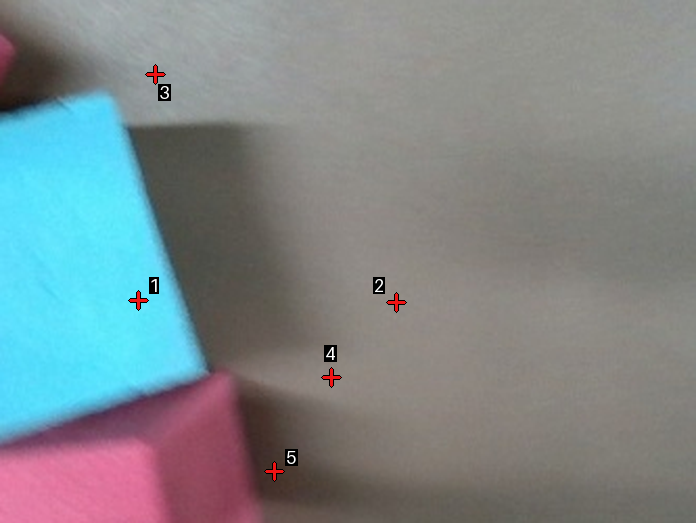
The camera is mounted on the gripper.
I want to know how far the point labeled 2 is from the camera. 220 mm or so.
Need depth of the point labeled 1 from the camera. Looks like 168 mm.
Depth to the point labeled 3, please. It's about 217 mm away.
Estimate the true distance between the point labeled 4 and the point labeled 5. Roughly 34 mm.
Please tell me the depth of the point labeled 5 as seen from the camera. It's roughly 232 mm from the lens.
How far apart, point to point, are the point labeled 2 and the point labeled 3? That's roughly 87 mm.
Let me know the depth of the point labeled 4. Maybe 225 mm.
